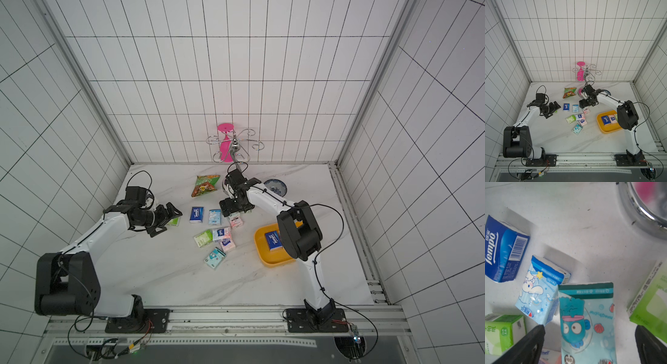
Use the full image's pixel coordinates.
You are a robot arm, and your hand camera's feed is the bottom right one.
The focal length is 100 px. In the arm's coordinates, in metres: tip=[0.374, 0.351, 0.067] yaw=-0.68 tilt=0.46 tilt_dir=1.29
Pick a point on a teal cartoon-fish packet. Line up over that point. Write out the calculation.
Teal cartoon-fish packet: at (586, 316)
Where the gripper would land: (590, 331)
Error right in the picture ≈ -0.003 m
Error up in the picture ≈ 0.015 m
Picture right, in the arm's axes = (cos(yaw), sin(yaw)) = (cos(-0.68), sin(-0.68)) = (0.778, -0.629)
Picture up, in the arm's axes = (-sin(yaw), cos(yaw)) = (0.629, 0.778)
Move = error right * picture right + error up * picture up = -0.003 * (0.778, -0.629) + 0.015 * (0.629, 0.778) = (0.007, 0.014) m
New position = tip + move = (0.374, 0.351) + (0.007, 0.014) = (0.381, 0.365) m
Distance to move = sqrt(0.007^2 + 0.014^2) = 0.016 m
Lined up before moving (within 0.02 m)? 0.016 < 0.02, so yes
